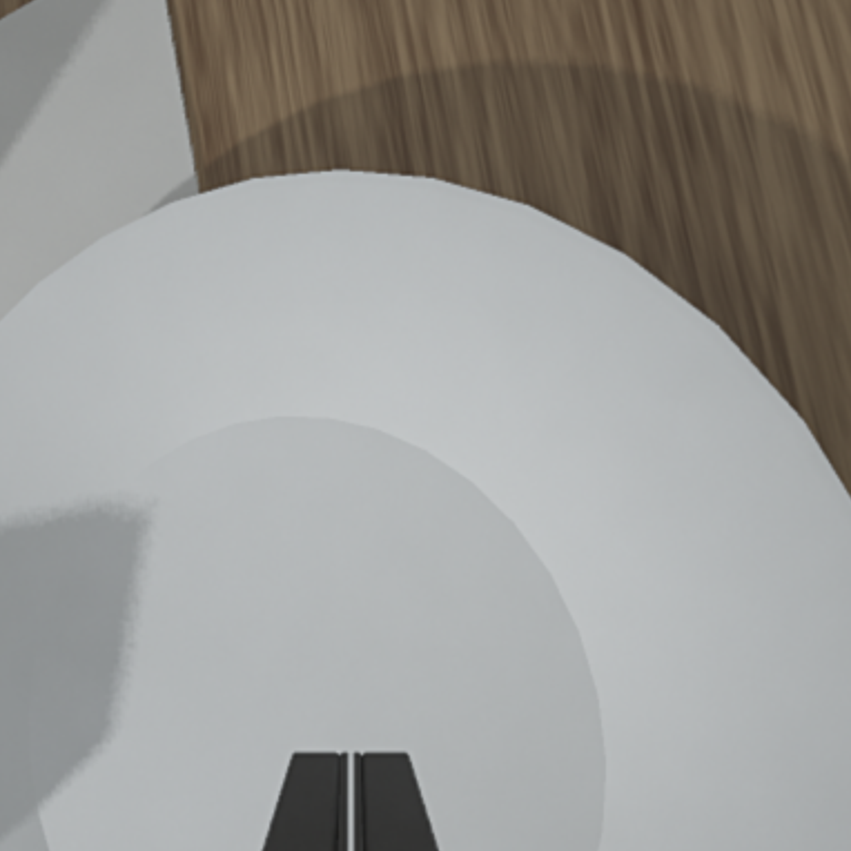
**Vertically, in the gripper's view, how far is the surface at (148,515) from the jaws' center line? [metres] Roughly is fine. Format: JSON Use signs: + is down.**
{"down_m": -0.02}

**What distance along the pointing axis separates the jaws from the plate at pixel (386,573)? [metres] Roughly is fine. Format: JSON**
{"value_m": 0.07}

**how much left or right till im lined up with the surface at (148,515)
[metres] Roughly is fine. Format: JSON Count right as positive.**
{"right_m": -0.05}

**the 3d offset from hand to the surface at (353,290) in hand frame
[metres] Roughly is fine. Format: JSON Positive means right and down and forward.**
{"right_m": 0.00, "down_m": -0.08, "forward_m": 0.08}

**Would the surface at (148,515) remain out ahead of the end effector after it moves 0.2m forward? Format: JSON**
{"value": false}

